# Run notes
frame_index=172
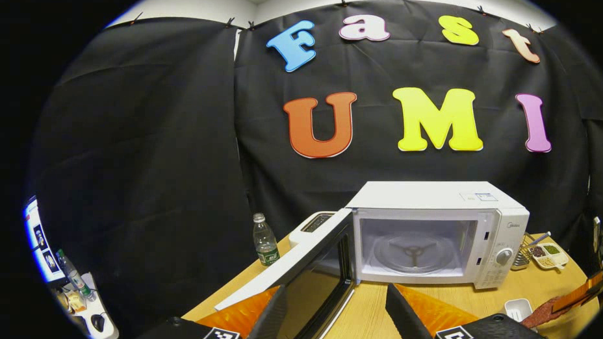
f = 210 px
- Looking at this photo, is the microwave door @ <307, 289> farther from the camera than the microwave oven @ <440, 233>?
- No.
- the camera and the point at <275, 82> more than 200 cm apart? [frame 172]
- No.
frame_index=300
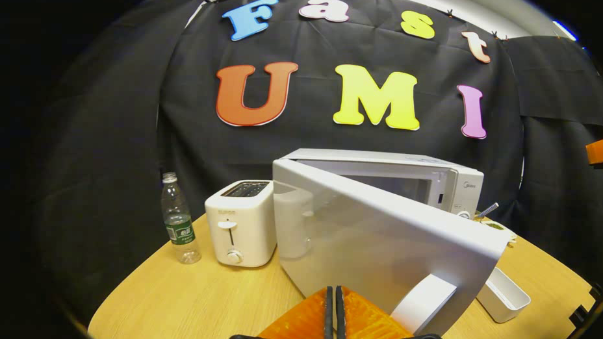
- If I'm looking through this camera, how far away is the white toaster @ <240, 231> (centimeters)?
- About 36.1 cm.
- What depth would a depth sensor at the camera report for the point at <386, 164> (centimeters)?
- About 33.4 cm.
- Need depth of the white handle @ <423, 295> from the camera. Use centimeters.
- About 7.9 cm.
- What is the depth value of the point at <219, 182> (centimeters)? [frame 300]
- About 72.8 cm.
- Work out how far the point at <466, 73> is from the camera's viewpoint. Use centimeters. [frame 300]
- About 66.4 cm.
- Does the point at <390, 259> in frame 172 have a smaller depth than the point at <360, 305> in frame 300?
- No.
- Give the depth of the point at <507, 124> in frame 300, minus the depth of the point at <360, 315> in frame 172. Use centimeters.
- 32.6 cm.
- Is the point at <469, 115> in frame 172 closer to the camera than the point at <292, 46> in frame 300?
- Yes.
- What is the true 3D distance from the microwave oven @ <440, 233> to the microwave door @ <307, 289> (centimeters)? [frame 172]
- About 48.7 cm.
